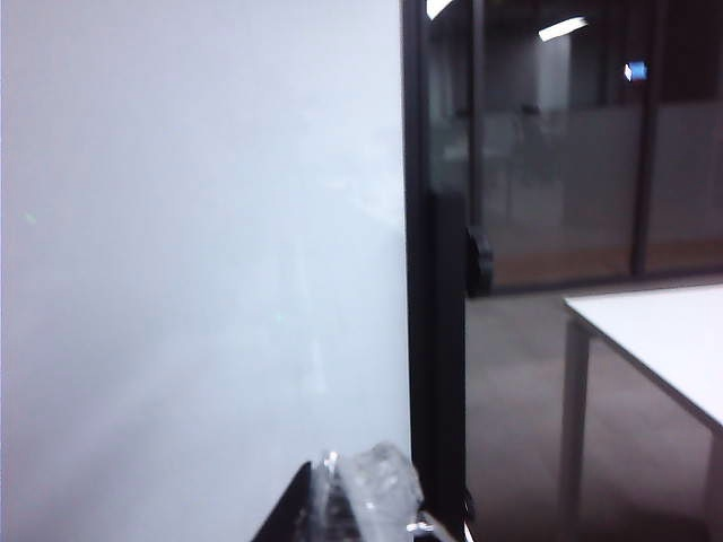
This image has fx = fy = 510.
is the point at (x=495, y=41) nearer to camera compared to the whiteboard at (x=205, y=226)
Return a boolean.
False
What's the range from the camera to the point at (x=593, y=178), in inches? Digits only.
115.6
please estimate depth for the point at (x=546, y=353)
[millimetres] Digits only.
2400
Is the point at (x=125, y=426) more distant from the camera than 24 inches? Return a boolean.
False
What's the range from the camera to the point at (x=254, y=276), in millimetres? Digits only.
329
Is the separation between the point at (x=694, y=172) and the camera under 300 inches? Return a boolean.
True
